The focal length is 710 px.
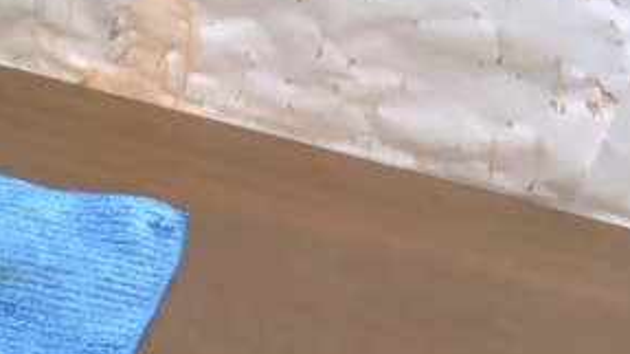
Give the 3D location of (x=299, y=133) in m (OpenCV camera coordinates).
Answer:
(-0.013, -0.037, 0.615)

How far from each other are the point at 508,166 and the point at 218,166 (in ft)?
0.846

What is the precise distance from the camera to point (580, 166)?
24.65 inches

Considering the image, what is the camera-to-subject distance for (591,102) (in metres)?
0.604

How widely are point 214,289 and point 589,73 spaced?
37.2cm

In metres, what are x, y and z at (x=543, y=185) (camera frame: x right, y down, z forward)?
(0.201, 0.009, 0.634)

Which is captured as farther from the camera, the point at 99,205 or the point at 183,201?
the point at 183,201

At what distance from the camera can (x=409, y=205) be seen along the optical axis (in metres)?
0.561

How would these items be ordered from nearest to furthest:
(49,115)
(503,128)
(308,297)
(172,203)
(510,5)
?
(308,297)
(172,203)
(49,115)
(510,5)
(503,128)

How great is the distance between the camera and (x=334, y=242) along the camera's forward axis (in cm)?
47.9

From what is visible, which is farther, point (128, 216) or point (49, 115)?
point (49, 115)

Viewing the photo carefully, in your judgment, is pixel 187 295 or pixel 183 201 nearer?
pixel 187 295

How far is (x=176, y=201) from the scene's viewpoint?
471mm

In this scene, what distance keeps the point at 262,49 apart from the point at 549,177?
273 millimetres

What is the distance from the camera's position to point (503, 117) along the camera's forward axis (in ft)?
1.998

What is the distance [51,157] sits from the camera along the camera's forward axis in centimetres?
47.7

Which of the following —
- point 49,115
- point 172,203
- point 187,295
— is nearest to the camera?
point 187,295

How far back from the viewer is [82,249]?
0.393 metres

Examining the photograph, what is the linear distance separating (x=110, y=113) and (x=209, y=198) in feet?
0.433

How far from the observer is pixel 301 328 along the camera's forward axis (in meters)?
0.391

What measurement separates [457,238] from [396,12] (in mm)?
186

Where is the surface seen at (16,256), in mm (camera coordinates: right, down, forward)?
(-159, 42, 373)

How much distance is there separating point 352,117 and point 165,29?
169 mm
